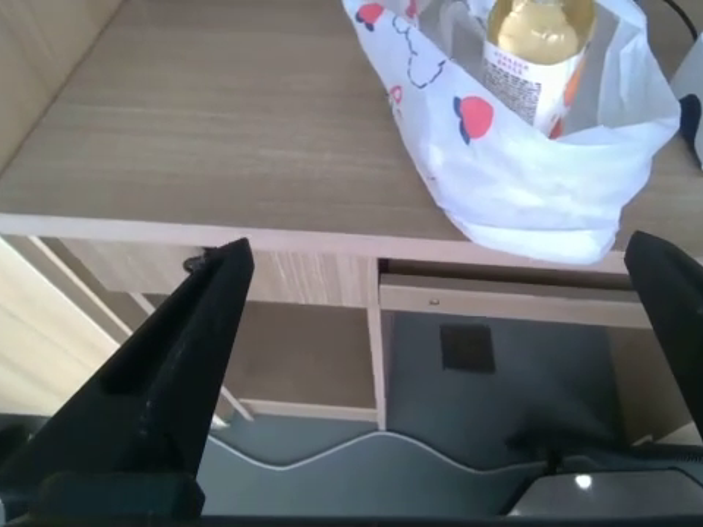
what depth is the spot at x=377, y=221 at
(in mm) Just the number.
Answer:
380
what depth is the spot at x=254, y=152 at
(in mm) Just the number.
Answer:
428
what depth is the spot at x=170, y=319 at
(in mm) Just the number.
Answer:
100
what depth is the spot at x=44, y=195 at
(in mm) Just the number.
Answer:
412
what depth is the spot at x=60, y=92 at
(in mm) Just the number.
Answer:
485
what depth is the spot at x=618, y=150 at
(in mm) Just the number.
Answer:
281
